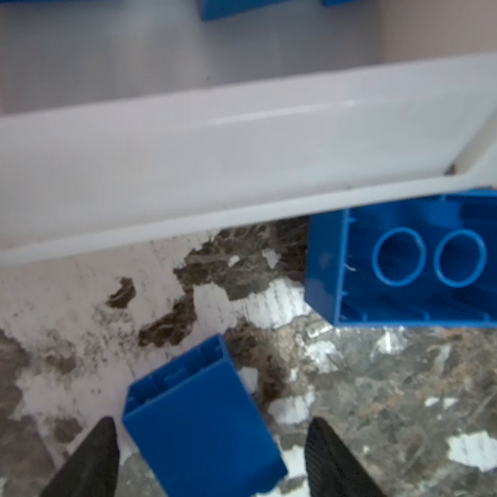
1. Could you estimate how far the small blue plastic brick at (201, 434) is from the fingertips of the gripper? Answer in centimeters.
The small blue plastic brick at (201, 434) is 0.8 centimeters away.
